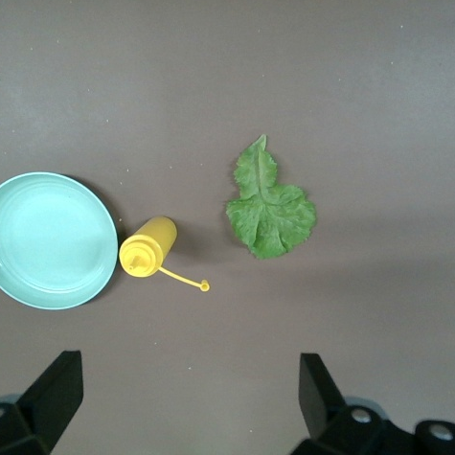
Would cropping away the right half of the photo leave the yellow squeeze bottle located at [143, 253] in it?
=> yes
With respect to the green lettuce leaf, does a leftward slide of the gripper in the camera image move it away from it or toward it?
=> away from it
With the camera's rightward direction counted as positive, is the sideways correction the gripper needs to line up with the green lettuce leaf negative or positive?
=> positive
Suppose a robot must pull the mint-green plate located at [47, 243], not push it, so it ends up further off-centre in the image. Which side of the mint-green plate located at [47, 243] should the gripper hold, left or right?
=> left
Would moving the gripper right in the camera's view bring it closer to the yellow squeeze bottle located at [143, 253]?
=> no
